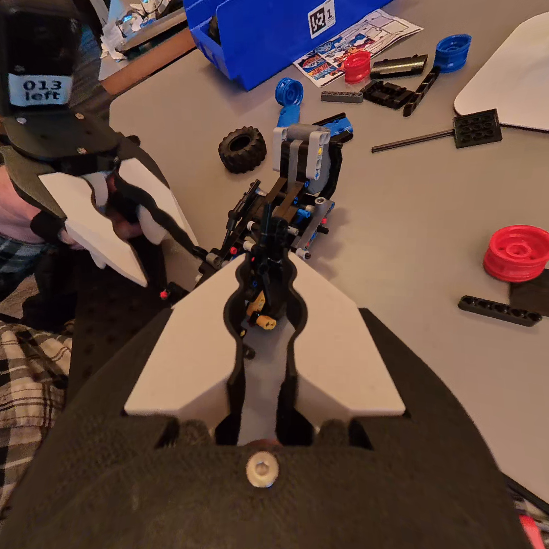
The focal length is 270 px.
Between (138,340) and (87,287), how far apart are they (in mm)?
257

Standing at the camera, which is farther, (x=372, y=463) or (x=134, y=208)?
(x=134, y=208)

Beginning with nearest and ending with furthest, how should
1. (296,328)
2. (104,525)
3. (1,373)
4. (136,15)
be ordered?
(104,525), (296,328), (1,373), (136,15)

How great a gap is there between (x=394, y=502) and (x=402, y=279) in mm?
181

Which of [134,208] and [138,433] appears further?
[134,208]

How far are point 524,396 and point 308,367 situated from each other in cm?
15.7

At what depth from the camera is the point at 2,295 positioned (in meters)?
0.338

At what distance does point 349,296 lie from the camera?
0.697 feet

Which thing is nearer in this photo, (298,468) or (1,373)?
(298,468)

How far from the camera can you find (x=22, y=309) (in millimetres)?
536

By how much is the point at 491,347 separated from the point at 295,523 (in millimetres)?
180

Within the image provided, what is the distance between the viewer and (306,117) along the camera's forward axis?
0.346 m

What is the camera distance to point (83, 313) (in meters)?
0.263

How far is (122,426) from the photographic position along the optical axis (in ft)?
0.189

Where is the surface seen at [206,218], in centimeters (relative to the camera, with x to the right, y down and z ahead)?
(-7.8, -6.2, 30.9)

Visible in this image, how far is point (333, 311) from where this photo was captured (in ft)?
0.305

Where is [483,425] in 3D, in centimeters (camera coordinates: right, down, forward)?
(11.5, 8.4, 15.1)

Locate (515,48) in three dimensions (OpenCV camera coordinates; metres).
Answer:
(0.238, -0.223, 0.285)

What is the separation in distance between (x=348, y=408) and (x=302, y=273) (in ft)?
0.196

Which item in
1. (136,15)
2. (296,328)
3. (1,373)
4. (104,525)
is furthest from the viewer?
(136,15)

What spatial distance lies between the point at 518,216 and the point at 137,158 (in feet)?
0.987

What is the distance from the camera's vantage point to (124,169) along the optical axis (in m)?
0.220

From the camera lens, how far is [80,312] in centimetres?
26.5
